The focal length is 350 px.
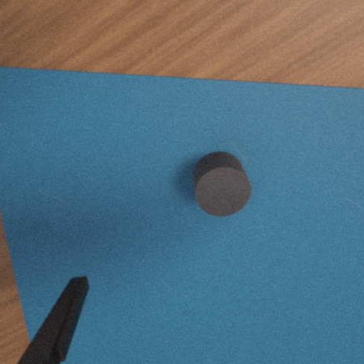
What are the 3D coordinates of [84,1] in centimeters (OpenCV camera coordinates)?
(-3.8, -7.1, 13.8)

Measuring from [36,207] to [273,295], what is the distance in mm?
149

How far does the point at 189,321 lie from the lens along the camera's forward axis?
222mm

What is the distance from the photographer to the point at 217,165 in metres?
0.155

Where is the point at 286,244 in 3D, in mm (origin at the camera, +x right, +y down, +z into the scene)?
(60, 36, 197)

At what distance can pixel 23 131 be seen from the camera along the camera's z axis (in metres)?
0.160

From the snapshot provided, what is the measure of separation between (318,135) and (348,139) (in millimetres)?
16

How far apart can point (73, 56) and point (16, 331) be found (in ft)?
0.568

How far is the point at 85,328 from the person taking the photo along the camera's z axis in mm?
221

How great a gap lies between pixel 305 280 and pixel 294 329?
0.146 feet

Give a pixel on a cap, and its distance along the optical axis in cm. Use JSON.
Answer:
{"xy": [221, 184], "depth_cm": 15.6}

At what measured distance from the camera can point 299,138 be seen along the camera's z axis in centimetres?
16.6

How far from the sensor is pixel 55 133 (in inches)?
6.35

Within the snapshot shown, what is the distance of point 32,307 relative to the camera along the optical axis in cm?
21.1

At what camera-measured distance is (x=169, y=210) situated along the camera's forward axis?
0.600 ft
